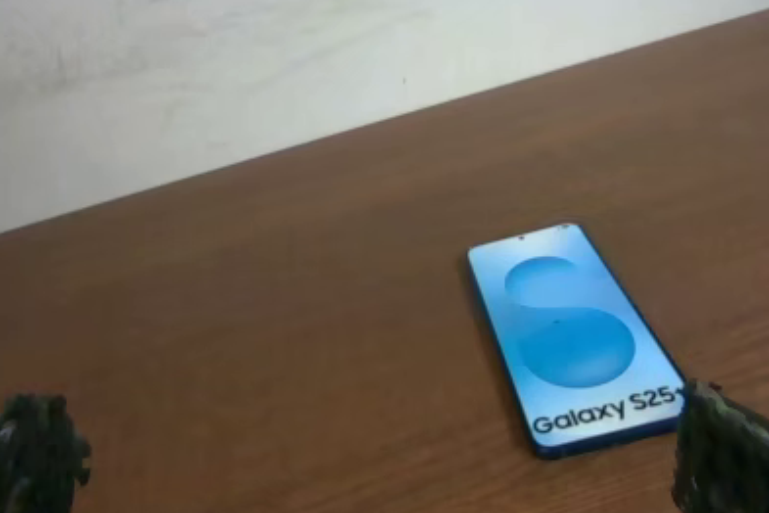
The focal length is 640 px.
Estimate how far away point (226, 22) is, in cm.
56.8
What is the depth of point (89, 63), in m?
0.562
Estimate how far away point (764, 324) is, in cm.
31.4
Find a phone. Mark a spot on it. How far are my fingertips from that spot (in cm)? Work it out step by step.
Where the fingertips would meet: at (374, 427), depth ≈ 9.5 cm
Phone: at (595, 374), depth ≈ 30.1 cm
Ahead = object depth - fingertip depth = 30.1 - 9.5 = 20.6 cm
Right of the fingertips ≈ 10.3 cm
Down from the fingertips ≈ 4.8 cm
Total distance = sqrt(ahead^2 + right^2 + down^2) = sqrt(20.6^2 + 10.3^2 + 4.8^2) = 23.5 cm
